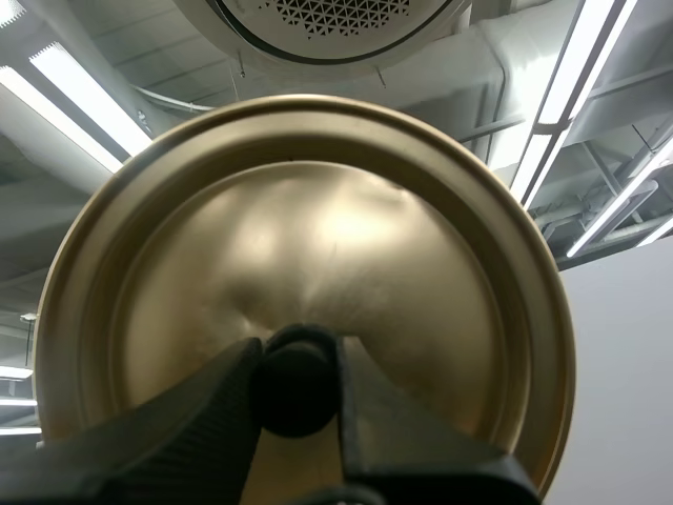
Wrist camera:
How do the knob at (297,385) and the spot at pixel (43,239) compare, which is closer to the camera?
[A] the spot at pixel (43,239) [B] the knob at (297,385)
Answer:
[B] the knob at (297,385)
